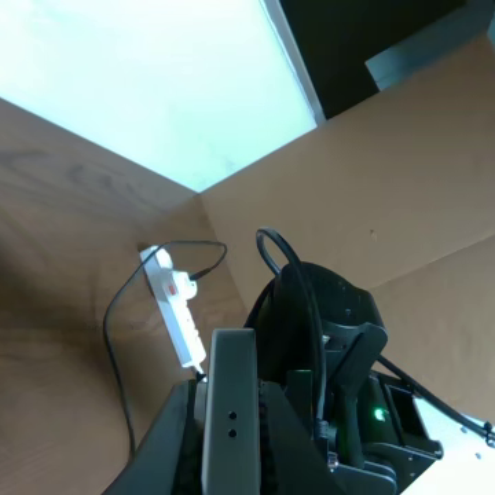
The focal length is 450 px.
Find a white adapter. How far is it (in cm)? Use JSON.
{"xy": [171, 282], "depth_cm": 72.9}
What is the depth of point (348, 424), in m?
0.256
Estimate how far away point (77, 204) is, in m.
0.656
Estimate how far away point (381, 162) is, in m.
1.053
